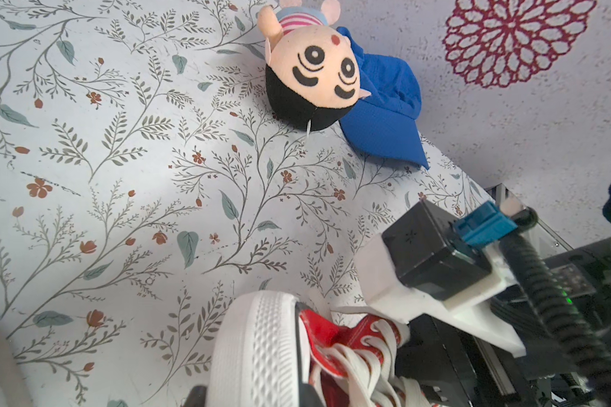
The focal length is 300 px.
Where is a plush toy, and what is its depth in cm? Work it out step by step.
Position in the image: (313, 70)
Opposite edges: (265, 74), (350, 45)
Size in pixels = sqrt((350 - 265)**2 + (74 - 45)**2) = 90 px
True size ~ 10.6 cm
Depth = focal length * true size / size in pixels = 300 * 10.6 / 90 = 35.3 cm
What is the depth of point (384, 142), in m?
0.431
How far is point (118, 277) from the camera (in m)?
0.231
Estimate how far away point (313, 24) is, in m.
0.391
